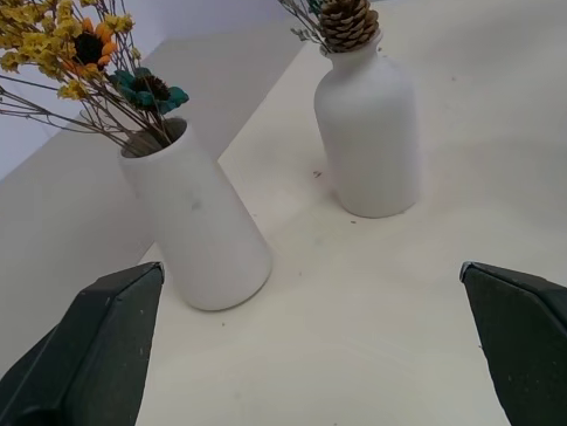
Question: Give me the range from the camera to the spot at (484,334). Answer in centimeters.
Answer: approx. 9.5 centimeters

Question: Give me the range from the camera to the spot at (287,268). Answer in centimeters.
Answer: approx. 37.3 centimeters

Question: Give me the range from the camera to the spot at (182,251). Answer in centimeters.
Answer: approx. 31.7 centimeters

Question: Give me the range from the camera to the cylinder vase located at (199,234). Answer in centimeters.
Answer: approx. 31.2 centimeters

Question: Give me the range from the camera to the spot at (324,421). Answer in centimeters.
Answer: approx. 26.5 centimeters

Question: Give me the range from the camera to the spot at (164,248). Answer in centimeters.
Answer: approx. 32.3 centimeters

